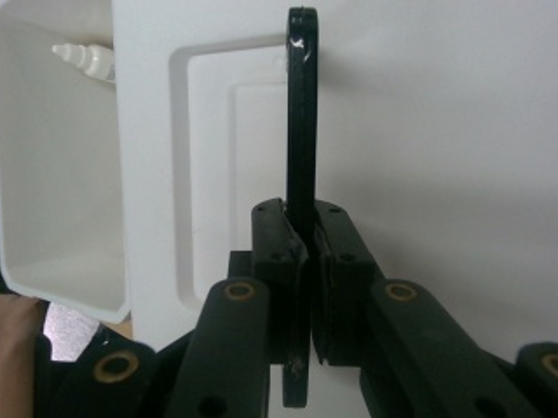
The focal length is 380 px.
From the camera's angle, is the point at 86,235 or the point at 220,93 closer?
the point at 220,93

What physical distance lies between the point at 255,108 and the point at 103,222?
12.06 inches

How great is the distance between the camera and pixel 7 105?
31.7 centimetres

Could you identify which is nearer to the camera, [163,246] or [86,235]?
[163,246]

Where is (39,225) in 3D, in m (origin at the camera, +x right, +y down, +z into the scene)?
(-0.224, 0.015, 0.342)

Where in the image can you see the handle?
(299, 131)

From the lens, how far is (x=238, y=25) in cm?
14.2

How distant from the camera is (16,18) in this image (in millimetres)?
318

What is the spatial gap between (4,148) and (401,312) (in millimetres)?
367

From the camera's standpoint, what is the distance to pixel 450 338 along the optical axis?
6.0 centimetres

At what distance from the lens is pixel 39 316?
0.454 metres

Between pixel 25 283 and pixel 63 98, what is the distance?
0.577 feet

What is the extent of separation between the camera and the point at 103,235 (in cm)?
39.1

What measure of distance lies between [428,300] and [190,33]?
0.132 metres

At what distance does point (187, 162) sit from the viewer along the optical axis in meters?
0.163

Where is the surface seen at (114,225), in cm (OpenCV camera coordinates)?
(-17.8, 1.8, 40.0)

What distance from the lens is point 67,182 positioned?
1.185ft

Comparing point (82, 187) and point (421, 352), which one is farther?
point (82, 187)
